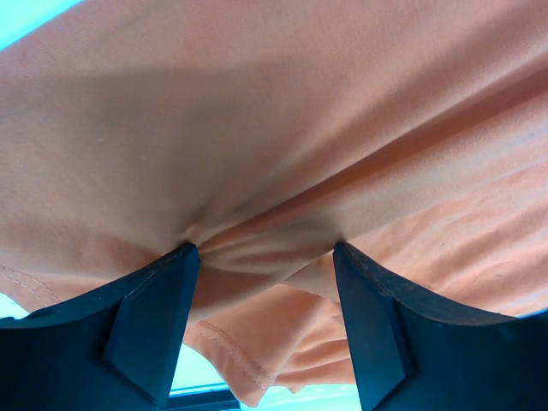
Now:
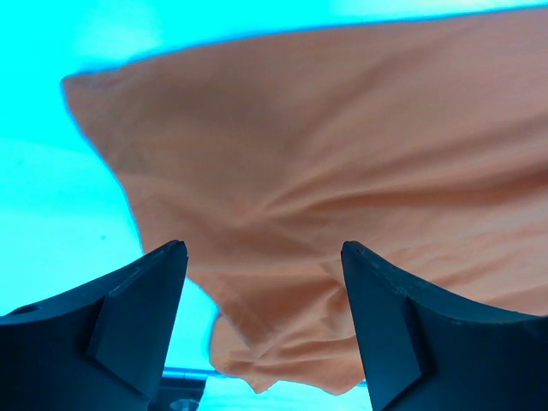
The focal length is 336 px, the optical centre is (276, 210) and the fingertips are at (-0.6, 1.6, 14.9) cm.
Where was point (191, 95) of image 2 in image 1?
out of view
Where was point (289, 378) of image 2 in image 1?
[318, 380]
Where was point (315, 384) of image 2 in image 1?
[351, 381]
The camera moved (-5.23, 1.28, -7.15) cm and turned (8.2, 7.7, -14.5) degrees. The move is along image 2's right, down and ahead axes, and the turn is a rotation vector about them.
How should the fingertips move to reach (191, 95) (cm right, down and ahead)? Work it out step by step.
Match in image 1: out of view, so can't triangulate
Estimated depth ≈ 14.7 cm
Right of the camera = (x - centre x) * depth / focal length = (191 - 276) * 14.7 / 336 = -3.7 cm
Down from the camera = (y - centre y) * depth / focal length = (95 - 210) * 14.7 / 336 = -5.0 cm
From the fingertips = (right, down, depth) - fingertips = (-3.7, -5.0, 14.7) - (-0.6, 1.6, 14.9) = (-3.1, -6.6, -0.2) cm
Between the fingers? no
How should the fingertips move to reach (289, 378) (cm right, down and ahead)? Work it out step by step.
Match in image 1: (318, 380)
Lens distortion: small
Corrected for the turn = (318, 380) rotated by (-8.2, -7.7, 14.5) degrees = (221, 445)
Shift in x = 221 - 289 = -68 px
Pixels from centre = 221 - 276 = -55 px
Depth = (focal length * move right - pixels from centre * move ahead) / shift = (336 * (-5.23) - (-55) * (-7.15)) / (-68) = (-1757.28 - 393.25) / (-68) = -2150.53 / (-68) = 31.6 cm
Right of the camera = (x - centre x) * depth / focal length = (289 - 276) * 31.6 / 336 = 1.2 cm
Down from the camera = (y - centre y) * depth / focal length = (378 - 210) * 31.6 / 336 = 15.8 cm
From the fingertips = (right, down, depth) - fingertips = (1.2, 15.8, 31.6) - (-0.6, 1.6, 14.9) = (1.8, 14.2, 16.7) cm
Between the fingers? no
